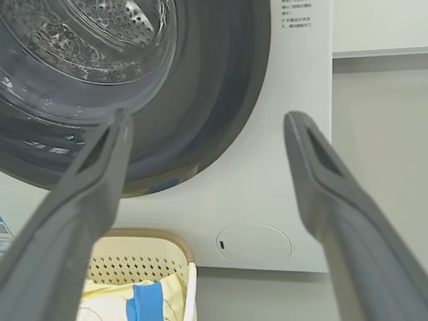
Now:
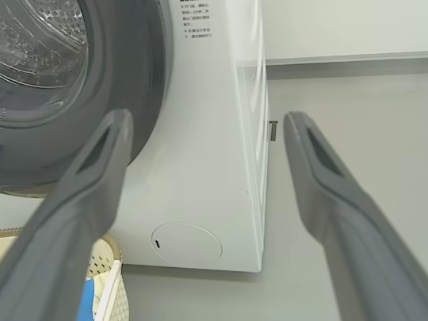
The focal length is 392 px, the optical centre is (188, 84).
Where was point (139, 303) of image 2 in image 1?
[209, 307]
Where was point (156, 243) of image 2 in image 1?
[221, 244]
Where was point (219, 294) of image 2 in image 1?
[286, 295]
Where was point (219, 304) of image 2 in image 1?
[287, 306]
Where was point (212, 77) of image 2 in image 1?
[306, 69]
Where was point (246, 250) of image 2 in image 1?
[317, 249]
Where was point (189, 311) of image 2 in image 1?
[257, 313]
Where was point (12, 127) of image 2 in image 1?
[77, 124]
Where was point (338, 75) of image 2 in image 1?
[372, 70]
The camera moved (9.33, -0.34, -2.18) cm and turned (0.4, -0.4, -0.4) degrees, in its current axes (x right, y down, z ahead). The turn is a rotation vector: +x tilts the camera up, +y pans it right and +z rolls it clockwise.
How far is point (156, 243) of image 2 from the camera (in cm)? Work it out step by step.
Match in image 1: (221, 244)
Lens distortion: small
Without the rotation = (221, 244) rotated by (-0.4, 0.4, 0.4) degrees = (223, 248)
Disparity in x = 223 - 156 = 67 px
Pixels from centre = 223 - 188 = 35 px
Depth = (focal length × move right - pixels from centre × move ahead) / disparity = (392 × 9.33 - 35 × (-2.18)) / 67 = (3657.36 - (-76.3)) / 67 = 3733.66 / 67 = 55.7 cm
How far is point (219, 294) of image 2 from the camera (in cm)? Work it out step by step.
Match in image 1: (286, 295)
Lens distortion: small
Without the rotation = (286, 295) rotated by (-0.4, 0.4, 0.4) degrees = (288, 300)
Disparity in x = 288 - 219 = 69 px
Pixels from centre = 288 - 188 = 100 px
Depth = (focal length × move right - pixels from centre × move ahead) / disparity = (392 × 9.33 - 100 × (-2.18)) / 69 = (3657.36 - (-218)) / 69 = 3875.36 / 69 = 56.2 cm
